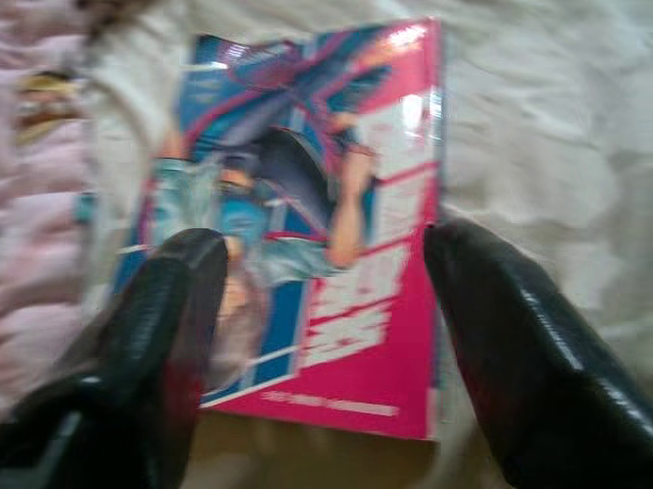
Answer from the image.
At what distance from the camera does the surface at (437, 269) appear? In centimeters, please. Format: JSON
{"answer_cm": 9.9}

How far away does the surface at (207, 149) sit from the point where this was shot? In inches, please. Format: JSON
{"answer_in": 9.5}

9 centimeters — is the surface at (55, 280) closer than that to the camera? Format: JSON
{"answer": false}

